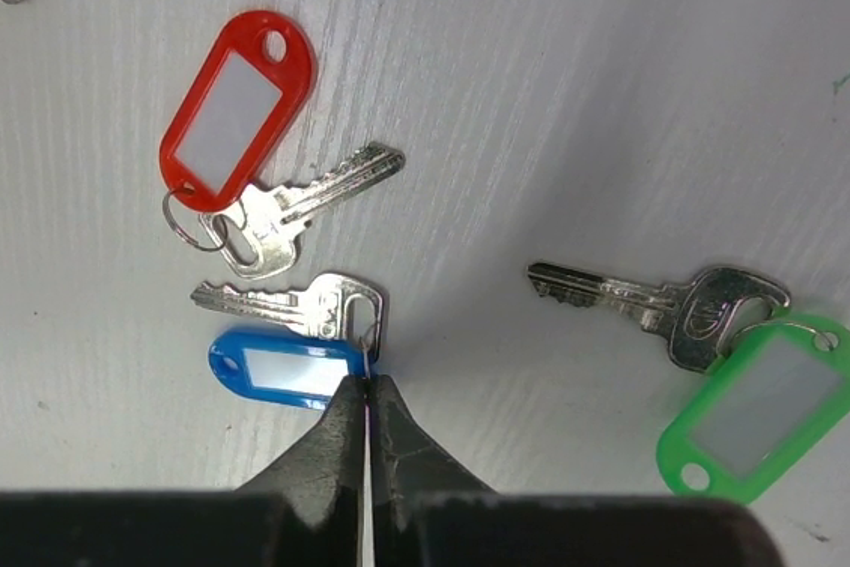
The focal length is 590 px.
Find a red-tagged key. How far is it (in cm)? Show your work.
Position in the image: (247, 92)
Opposite edges: (187, 205), (288, 18)
Apparent size = √((288 − 187)² + (205 − 18)²) = 213 px
Real size ≈ 4.9 cm
Depth = focal length × real size ÷ apparent size = 590 × 4.9 ÷ 213 = 13.6 cm
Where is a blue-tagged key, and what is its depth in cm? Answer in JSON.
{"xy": [271, 366], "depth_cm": 15.9}
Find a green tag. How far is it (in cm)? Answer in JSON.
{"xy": [786, 385], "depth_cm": 11.7}
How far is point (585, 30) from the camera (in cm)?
10.7
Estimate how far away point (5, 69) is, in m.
0.141
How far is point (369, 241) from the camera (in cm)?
13.7
